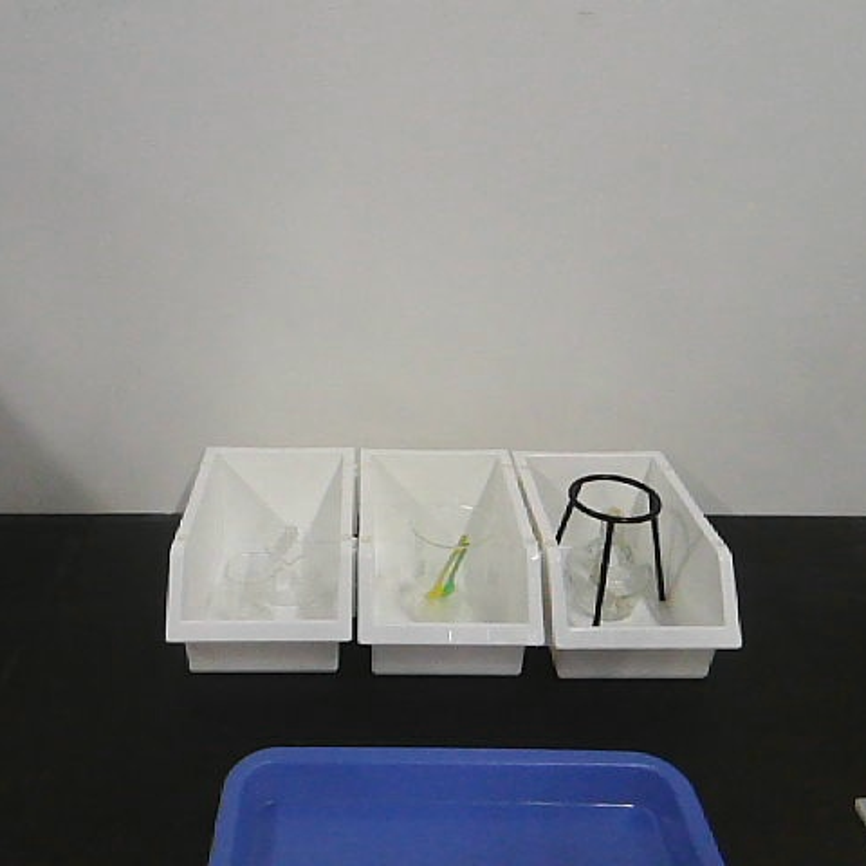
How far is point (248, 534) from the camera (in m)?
0.947
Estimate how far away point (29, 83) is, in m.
0.833
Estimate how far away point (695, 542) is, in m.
0.800
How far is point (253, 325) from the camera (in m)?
0.923
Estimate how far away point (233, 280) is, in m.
0.905
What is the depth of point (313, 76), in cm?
82.7
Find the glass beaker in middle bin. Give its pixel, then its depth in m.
(444, 540), 0.927 m
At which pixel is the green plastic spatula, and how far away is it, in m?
(448, 583), 0.837 m
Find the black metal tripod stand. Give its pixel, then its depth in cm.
(574, 491), 90.6 cm
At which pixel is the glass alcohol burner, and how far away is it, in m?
(625, 594), 0.857 m
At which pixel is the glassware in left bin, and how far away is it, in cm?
(260, 583), 86.3 cm
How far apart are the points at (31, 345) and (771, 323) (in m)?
0.777
